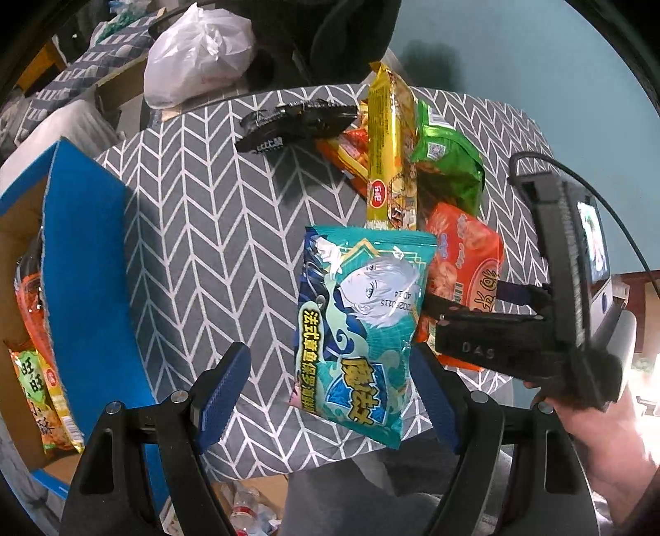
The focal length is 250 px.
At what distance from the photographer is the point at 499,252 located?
18.8cm

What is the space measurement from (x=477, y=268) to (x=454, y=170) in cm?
8.9

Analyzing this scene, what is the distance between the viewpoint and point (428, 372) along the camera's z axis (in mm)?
89

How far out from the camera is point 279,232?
20.9 cm

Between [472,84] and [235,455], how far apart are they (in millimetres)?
785

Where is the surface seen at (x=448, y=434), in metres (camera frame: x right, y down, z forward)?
(0.039, 0.051, 0.064)

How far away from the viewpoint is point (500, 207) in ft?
0.814

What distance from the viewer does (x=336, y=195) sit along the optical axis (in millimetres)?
219

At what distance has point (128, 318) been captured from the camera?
17.6 centimetres

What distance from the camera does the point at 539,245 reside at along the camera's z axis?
9.3cm

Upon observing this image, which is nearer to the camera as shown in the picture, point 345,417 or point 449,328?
point 449,328

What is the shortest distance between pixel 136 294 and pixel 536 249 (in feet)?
1.535

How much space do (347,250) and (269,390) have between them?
134 millimetres

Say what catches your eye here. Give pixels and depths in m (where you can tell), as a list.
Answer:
- teal bag [359, 326]: 0.162 m
- white plastic bag [198, 54]
- black packet [289, 124]: 0.152 m
- long yellow bag [386, 157]: 0.162 m
- grey chevron cloth [198, 215]: 0.199 m
- green bag [448, 161]: 0.163 m

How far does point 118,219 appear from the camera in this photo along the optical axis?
0.175m

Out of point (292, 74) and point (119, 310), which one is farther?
point (292, 74)

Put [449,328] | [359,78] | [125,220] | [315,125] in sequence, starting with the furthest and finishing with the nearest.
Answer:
[359,78]
[125,220]
[315,125]
[449,328]

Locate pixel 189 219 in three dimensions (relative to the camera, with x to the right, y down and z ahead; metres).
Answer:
(-0.124, -0.052, 0.198)
